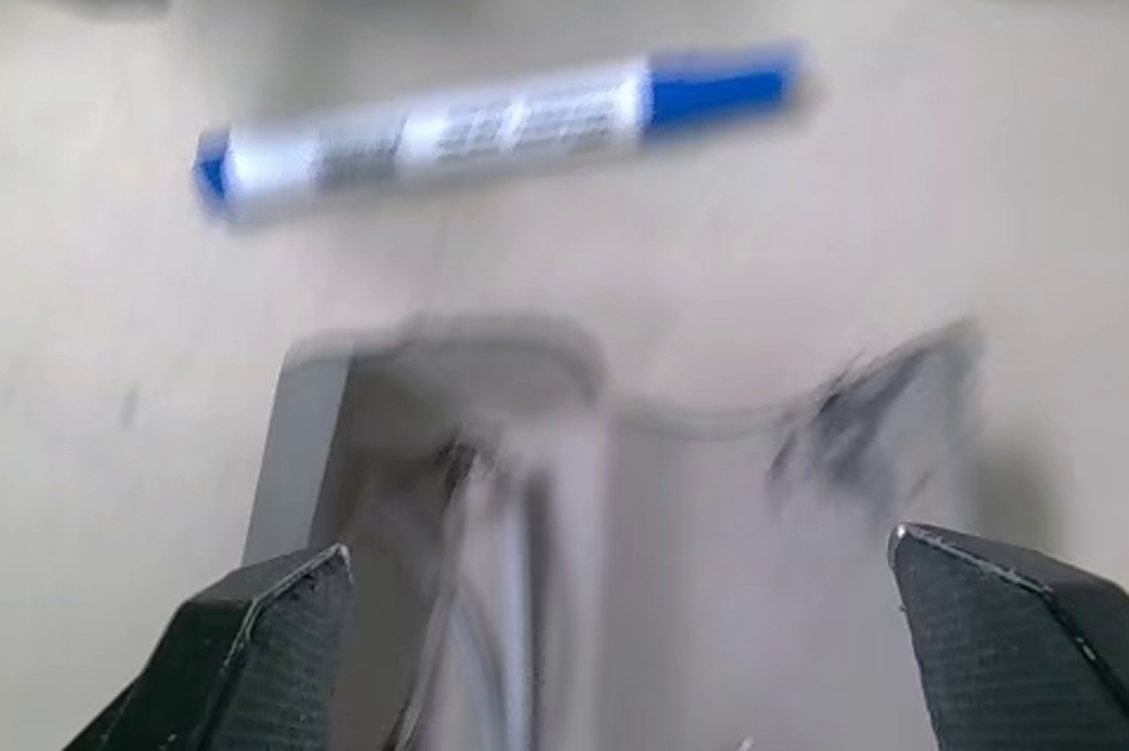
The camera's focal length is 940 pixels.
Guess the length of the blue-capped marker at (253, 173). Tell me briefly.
The longest side of the blue-capped marker at (253, 173) is approximately 12.6 cm.
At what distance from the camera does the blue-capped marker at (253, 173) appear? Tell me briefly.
Along the camera's viewing axis, the blue-capped marker at (253, 173) is 19.5 cm out.
